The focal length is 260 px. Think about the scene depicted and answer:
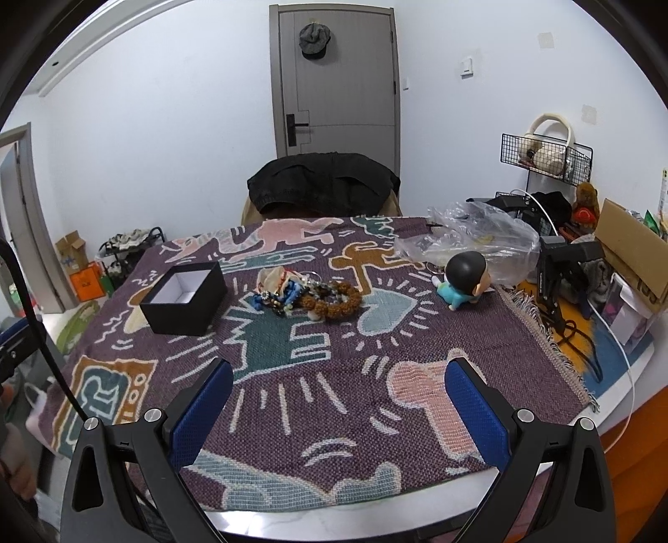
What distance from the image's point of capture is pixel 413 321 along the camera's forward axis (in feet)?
1.133

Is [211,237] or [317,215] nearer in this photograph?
[211,237]

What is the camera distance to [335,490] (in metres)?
0.169

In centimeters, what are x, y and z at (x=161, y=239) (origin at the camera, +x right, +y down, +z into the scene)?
(-141.2, -38.8, 168.1)

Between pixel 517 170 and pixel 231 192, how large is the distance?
1759 mm

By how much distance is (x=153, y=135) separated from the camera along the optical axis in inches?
50.25

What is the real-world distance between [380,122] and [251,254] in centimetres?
159.0

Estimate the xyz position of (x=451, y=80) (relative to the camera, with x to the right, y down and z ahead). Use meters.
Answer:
(0.557, -1.012, 0.861)

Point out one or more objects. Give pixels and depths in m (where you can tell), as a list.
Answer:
- clear plastic bag (471, 242)
- brown bead bracelet (340, 300)
- patterned purple cloth (334, 375): 0.273 m
- open black box (183, 298)

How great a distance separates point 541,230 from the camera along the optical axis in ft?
1.628

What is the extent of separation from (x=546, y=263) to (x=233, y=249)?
0.643 meters

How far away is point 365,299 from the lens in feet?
1.291

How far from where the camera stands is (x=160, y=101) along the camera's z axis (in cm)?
114.3

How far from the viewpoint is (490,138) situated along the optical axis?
77.3 cm

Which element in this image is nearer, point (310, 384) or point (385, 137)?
point (310, 384)

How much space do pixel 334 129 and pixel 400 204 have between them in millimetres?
763

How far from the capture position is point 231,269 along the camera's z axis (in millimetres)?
491

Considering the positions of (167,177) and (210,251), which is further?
(167,177)
